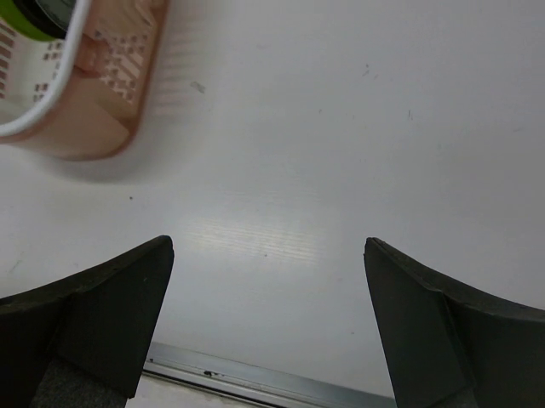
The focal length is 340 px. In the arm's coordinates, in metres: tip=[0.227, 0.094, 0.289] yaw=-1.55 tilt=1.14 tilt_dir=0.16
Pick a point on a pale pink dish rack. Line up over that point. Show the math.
Pale pink dish rack: at (72, 93)
Going straight down, the gripper lands at: (342, 270)
Offset right in the image ≈ -0.286 m
Offset up in the image ≈ 0.201 m
Image right, in the arm's axes = (cos(yaw), sin(yaw)) = (cos(-1.55), sin(-1.55)) = (0.021, -1.000)
Image up, in the arm's axes = (-sin(yaw), cos(yaw)) = (1.000, 0.021)
Move = offset right × image right + offset up × image up = -0.286 × (0.021, -1.000) + 0.201 × (1.000, 0.021) = (0.195, 0.290) m
New position = tip + move = (0.227, 0.094) + (0.195, 0.290) = (0.422, 0.384) m
Distance to move = √(0.195² + 0.290²) = 0.349 m
Lined up before moving (within 0.02 m)? 0.349 ≥ 0.02, so no
